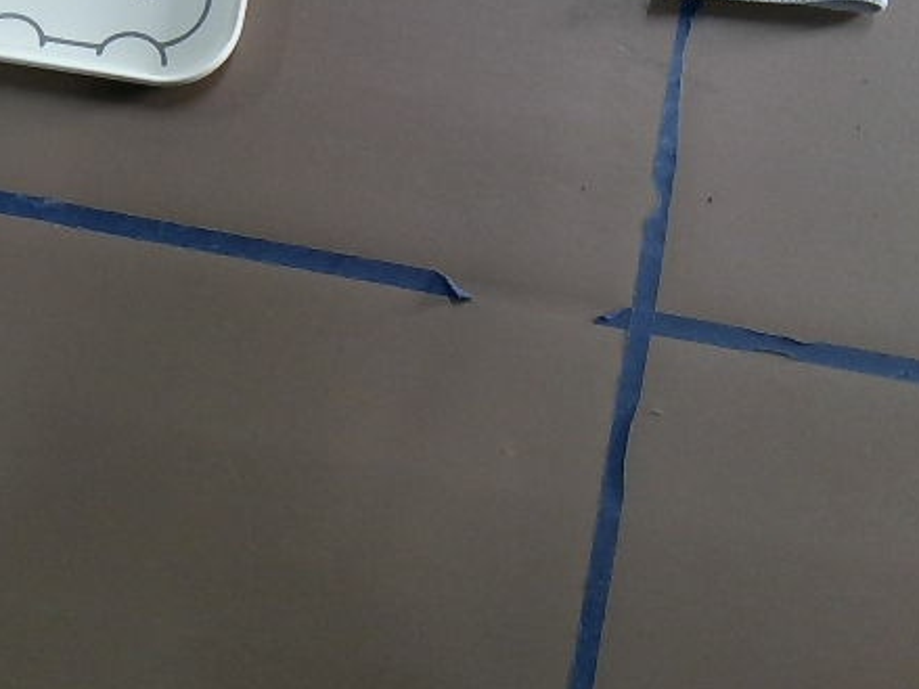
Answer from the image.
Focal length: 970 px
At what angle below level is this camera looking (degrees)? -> 85°.
